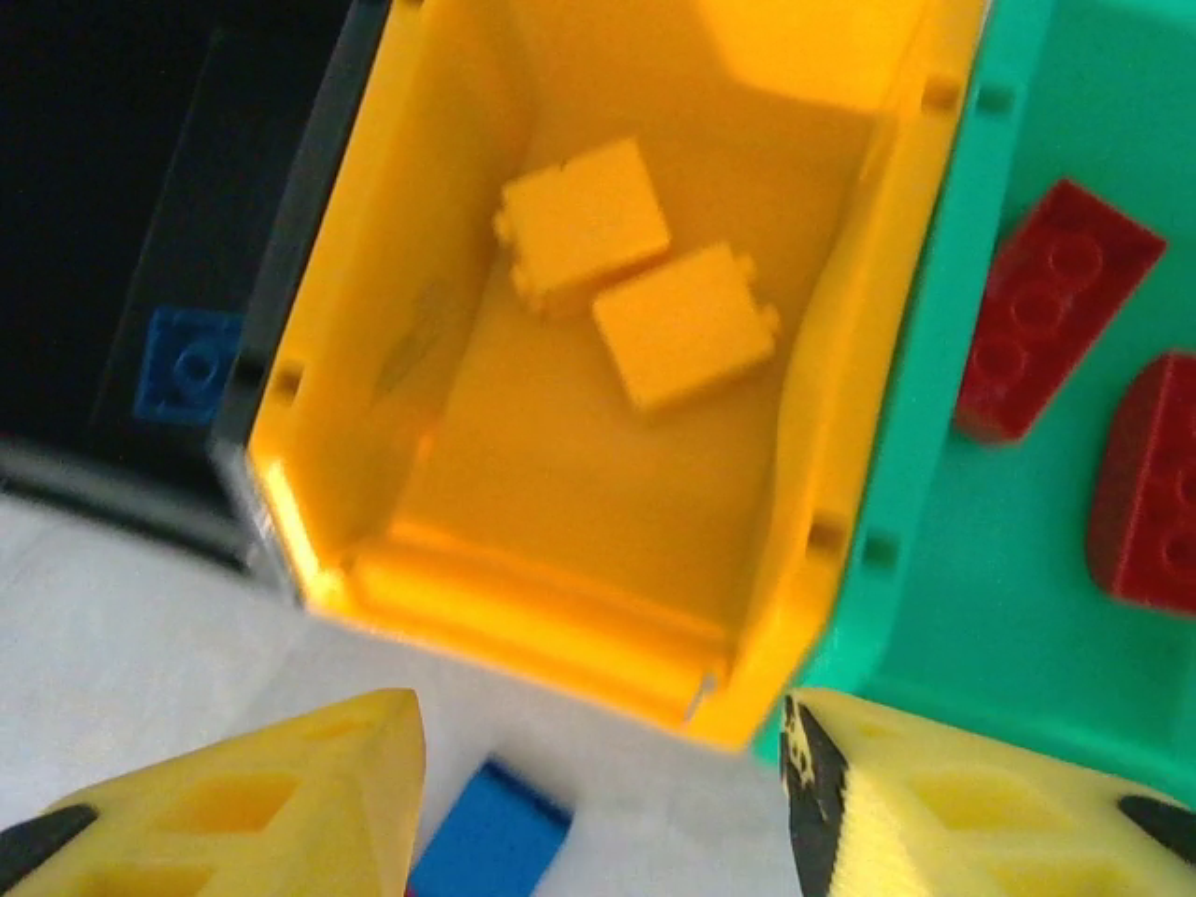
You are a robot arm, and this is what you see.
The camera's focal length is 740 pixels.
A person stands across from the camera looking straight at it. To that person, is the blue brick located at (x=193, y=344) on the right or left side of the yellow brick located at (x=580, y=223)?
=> right
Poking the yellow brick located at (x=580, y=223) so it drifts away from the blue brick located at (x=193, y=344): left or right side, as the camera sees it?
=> left
